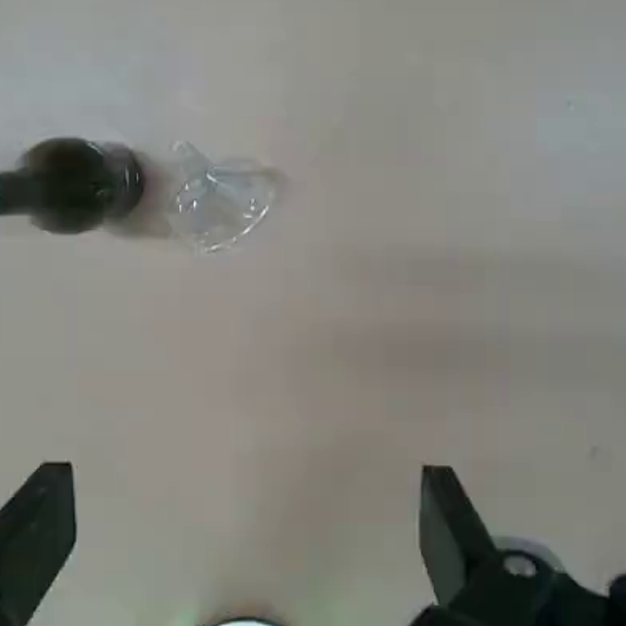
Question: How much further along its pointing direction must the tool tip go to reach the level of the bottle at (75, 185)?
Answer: 13.9 in

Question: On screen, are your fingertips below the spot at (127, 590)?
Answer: no

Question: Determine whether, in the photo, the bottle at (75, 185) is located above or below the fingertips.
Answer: above

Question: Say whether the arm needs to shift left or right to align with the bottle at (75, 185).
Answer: left

